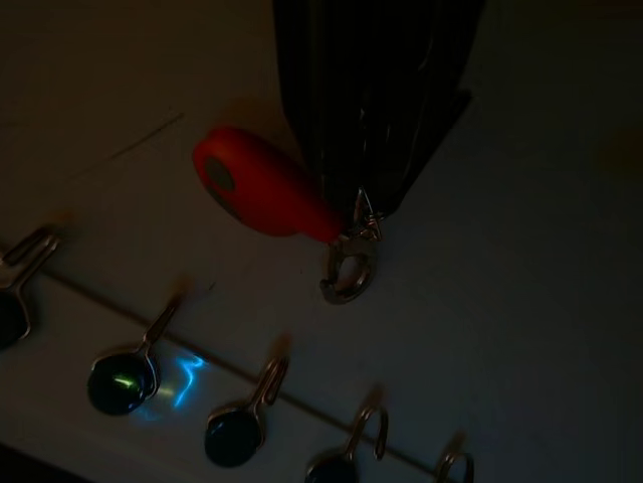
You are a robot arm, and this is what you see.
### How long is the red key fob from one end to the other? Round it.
4 cm

